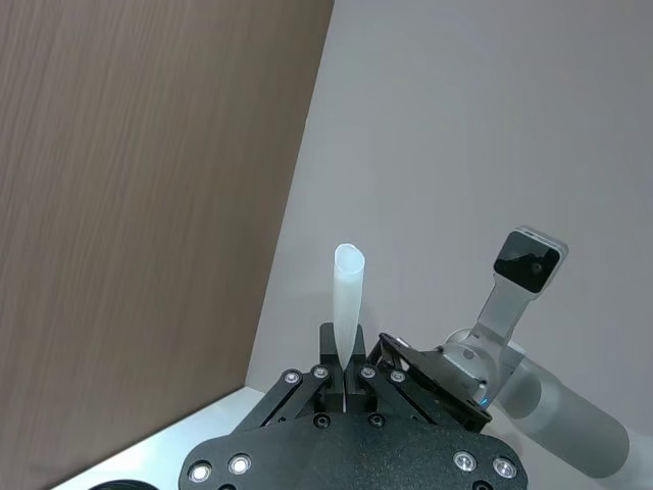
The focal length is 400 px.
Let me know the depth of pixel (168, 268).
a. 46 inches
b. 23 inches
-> b.
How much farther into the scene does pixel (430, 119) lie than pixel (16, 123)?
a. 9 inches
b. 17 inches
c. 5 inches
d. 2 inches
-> b.
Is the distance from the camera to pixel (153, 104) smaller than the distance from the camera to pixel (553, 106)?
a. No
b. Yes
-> b.
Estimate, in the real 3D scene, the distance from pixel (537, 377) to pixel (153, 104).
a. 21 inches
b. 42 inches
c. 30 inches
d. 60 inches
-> a.
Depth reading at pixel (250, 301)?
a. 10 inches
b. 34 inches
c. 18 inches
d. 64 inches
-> b.
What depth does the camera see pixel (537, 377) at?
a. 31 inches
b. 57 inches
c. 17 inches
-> c.
